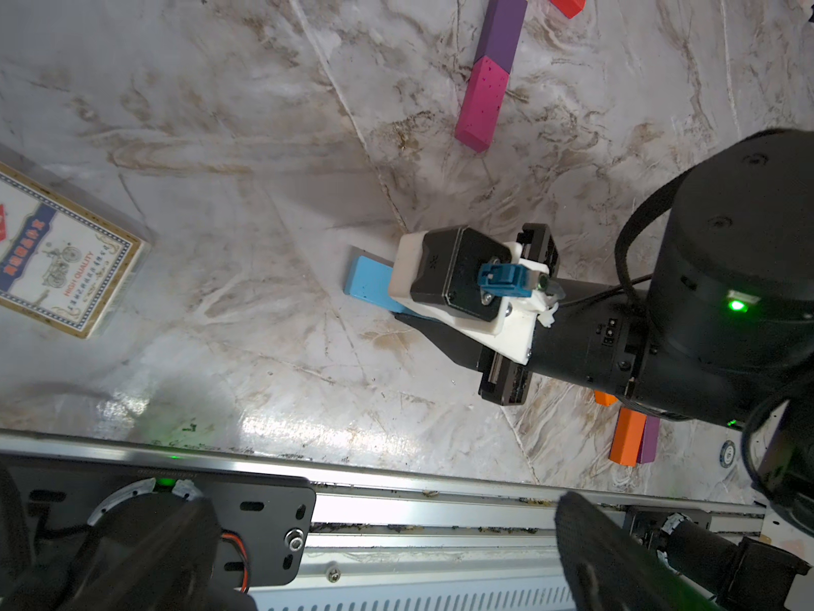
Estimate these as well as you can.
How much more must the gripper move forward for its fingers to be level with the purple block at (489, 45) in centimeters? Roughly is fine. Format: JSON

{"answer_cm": 28}

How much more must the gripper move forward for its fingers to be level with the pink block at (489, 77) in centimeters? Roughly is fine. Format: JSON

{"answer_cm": 27}

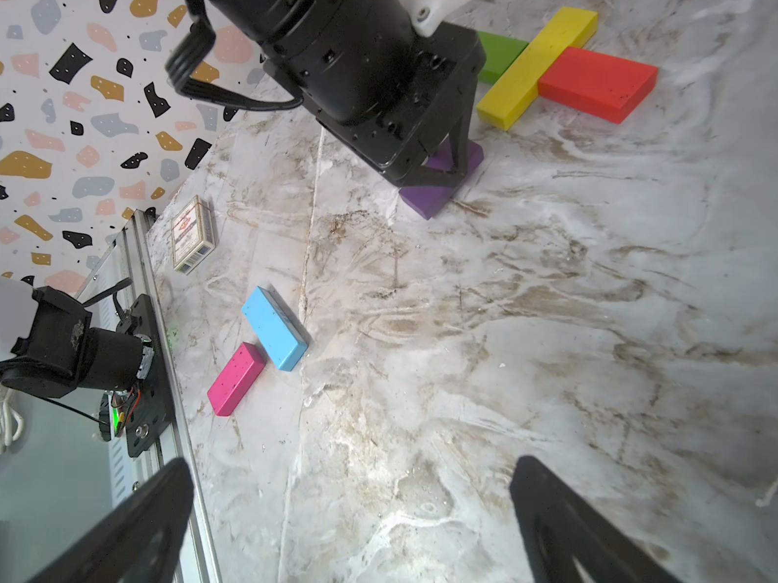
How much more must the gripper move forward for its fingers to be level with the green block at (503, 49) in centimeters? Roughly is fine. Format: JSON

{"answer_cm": 25}

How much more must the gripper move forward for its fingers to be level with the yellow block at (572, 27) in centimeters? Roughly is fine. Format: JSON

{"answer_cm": 23}

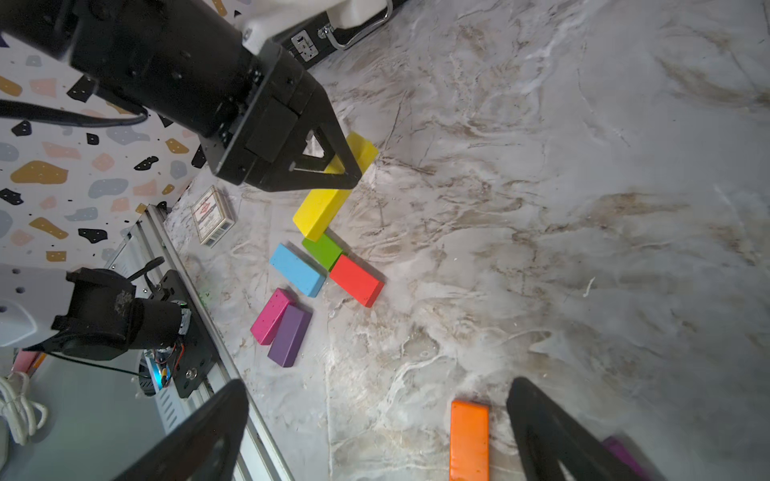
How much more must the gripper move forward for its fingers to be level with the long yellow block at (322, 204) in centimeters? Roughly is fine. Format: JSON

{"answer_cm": 15}

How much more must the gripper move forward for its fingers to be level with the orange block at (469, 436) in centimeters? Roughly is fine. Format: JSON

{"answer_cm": 6}

